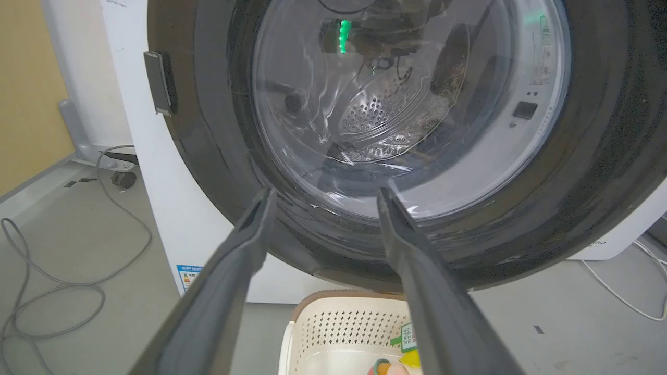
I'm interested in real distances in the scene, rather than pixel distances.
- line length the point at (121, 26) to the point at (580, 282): 117cm
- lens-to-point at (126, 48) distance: 26cm
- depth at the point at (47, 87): 68cm
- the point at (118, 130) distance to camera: 84cm
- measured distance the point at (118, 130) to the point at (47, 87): 21cm
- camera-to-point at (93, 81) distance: 75cm
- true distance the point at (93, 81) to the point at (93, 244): 50cm
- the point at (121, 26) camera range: 25cm
